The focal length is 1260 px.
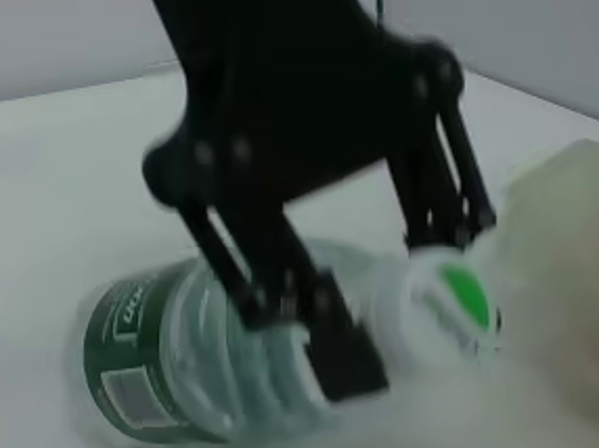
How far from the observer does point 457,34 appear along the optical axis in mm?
870

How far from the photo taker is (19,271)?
59.2 centimetres

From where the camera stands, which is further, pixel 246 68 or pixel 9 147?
pixel 9 147

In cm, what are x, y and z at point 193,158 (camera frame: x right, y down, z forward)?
(-2.6, -1.6, 30.8)

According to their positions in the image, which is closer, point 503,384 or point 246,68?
point 246,68

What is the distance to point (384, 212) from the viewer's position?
0.635m

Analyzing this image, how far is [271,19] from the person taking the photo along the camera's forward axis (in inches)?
12.01

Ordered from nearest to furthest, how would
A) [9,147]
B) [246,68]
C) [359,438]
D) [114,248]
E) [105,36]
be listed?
[246,68] < [359,438] < [114,248] < [9,147] < [105,36]

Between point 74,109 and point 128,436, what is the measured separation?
433mm

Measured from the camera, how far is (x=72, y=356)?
50.0cm

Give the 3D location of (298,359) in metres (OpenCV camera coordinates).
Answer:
(0.000, 0.038, 0.352)

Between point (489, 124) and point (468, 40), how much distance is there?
11.8 cm

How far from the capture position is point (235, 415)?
370 mm

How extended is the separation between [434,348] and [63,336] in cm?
24.8

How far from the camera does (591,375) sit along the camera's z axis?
46.7 cm

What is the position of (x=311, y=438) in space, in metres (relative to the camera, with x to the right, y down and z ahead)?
(0.004, 0.074, 0.437)

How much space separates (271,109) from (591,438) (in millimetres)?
191

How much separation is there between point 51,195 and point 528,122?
0.926 feet

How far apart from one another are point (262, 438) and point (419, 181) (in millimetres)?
93

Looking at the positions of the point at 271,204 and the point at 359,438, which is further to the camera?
the point at 359,438

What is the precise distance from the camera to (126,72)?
0.904 metres

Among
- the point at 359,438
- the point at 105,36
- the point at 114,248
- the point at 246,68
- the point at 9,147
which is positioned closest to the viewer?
the point at 246,68

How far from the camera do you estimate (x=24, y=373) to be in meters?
0.495
